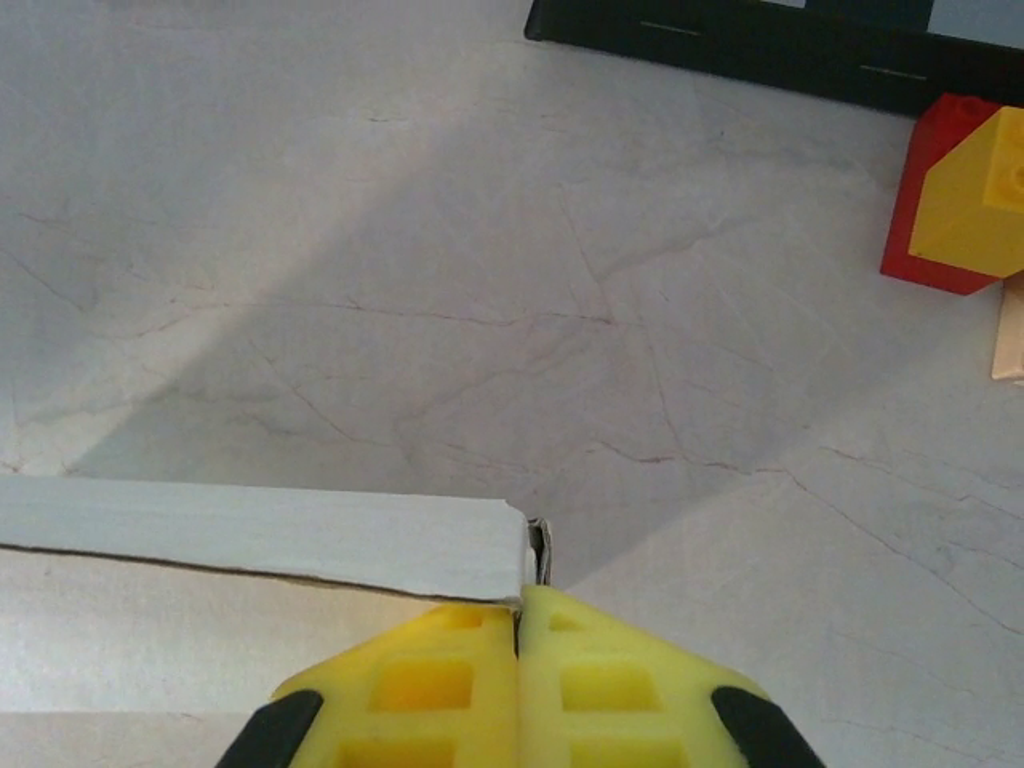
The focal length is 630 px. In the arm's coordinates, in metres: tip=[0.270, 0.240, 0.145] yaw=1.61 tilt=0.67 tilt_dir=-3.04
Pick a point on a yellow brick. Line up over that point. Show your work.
Yellow brick: at (968, 224)
Going straight down, the gripper lands at: (533, 563)
Error right in the image ≈ 0.134 m
Error up in the image ≈ 0.100 m
Image right, in the arm's axes = (cos(yaw), sin(yaw)) = (cos(1.61), sin(1.61)) = (-0.039, 0.999)
Image up, in the arm's axes = (-sin(yaw), cos(yaw)) = (-0.999, -0.039)
Move = error right × image right + error up × image up = 0.134 × (-0.039, 0.999) + 0.100 × (-0.999, -0.039) = (-0.105, 0.130) m
Target = tip + move = (0.270, 0.240) + (-0.105, 0.130) = (0.165, 0.370) m
Distance to move = √((-0.105)² + 0.130²) = 0.167 m
Lined up to begin with (within 0.02 m)? 0.167 ≥ 0.02, so no
